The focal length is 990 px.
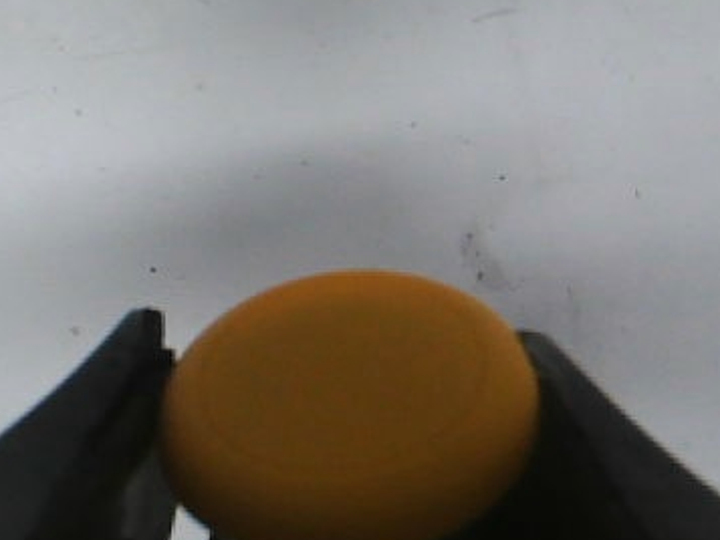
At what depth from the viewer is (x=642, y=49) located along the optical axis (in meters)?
0.217

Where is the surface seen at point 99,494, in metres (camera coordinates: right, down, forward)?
(-0.022, 0.019, 0.086)

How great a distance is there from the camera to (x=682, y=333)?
0.763 feet

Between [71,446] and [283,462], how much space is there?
0.063ft

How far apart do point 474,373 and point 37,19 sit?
5.83 inches

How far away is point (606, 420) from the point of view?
99mm

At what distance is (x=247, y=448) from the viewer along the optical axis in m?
0.096

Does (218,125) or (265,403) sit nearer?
(265,403)

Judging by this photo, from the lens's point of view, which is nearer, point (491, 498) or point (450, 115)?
point (491, 498)

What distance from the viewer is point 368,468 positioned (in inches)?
3.68

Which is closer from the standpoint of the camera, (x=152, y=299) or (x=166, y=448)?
(x=166, y=448)

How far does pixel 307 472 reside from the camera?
9.3 centimetres

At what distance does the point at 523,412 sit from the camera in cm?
10.2

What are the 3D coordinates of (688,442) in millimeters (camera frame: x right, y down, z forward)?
(77, 40, 239)

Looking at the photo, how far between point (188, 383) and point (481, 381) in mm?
30

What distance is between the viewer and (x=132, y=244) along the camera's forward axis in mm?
222

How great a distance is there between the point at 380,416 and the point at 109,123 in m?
0.138

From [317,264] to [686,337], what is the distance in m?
0.087

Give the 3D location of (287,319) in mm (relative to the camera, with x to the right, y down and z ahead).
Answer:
(-8, 5, 111)

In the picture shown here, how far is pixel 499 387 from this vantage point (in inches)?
4.05

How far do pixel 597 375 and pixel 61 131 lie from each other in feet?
0.439
